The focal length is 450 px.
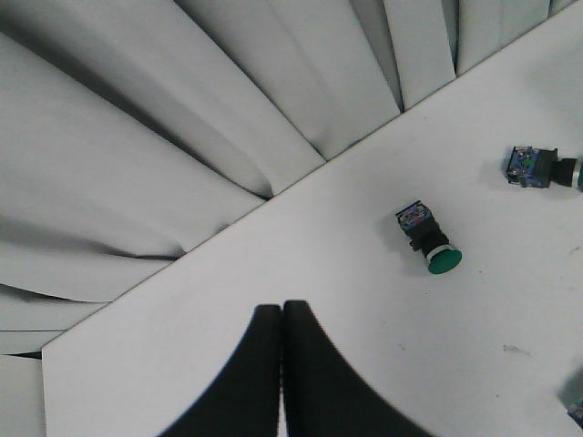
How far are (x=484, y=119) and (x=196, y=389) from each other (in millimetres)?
486

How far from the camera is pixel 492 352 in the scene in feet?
1.453

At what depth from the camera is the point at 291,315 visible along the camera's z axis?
0.098 meters

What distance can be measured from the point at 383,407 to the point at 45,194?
1.449 ft

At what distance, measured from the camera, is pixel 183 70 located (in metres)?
0.366

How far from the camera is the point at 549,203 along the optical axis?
470 mm

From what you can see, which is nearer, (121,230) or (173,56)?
(173,56)

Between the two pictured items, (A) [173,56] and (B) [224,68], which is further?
(B) [224,68]

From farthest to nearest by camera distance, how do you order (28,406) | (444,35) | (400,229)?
(28,406), (400,229), (444,35)

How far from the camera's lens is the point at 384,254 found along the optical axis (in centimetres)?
52.5

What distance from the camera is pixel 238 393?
2.67 inches

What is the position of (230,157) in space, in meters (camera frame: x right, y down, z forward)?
(-0.071, -0.047, 0.513)

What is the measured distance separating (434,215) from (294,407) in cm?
46.9

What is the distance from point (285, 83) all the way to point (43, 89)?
0.707ft

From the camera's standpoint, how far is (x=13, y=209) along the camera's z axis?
430 mm

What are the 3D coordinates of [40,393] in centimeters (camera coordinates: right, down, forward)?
(-37.6, 29.2, 67.2)

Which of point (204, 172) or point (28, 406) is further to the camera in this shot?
point (28, 406)

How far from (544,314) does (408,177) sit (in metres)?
0.204

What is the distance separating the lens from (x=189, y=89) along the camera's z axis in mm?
384

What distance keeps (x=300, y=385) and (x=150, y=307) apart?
2.028 feet

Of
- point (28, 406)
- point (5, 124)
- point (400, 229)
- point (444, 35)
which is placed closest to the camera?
point (5, 124)

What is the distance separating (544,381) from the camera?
0.417 meters

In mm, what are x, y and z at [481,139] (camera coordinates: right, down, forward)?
(222, -69, 527)
